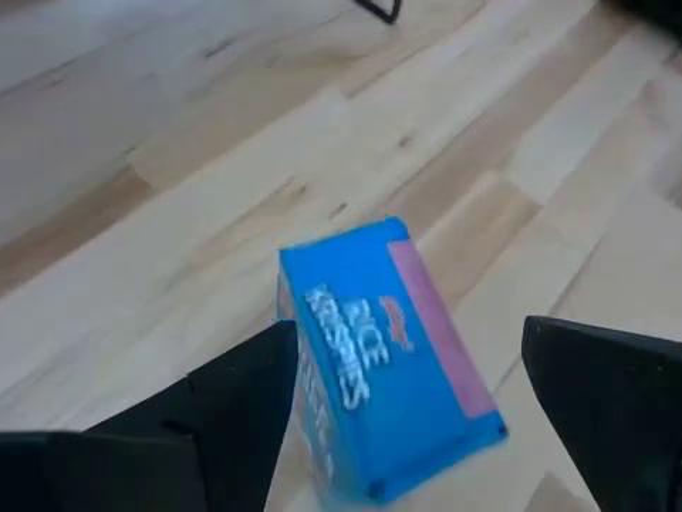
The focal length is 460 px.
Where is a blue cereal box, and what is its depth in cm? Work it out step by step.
Location: (398, 414)
Edges: (306, 245), (423, 480)
Apparent size = √((423 − 306)² + (480 − 245)²) = 263 px
Actual size ≈ 7.0 cm
Depth = focal length × actual size ÷ apparent size = 460 × 7.0 ÷ 263 = 12.2 cm
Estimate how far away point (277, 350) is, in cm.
9.2
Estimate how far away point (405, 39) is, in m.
0.40
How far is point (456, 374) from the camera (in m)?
0.12
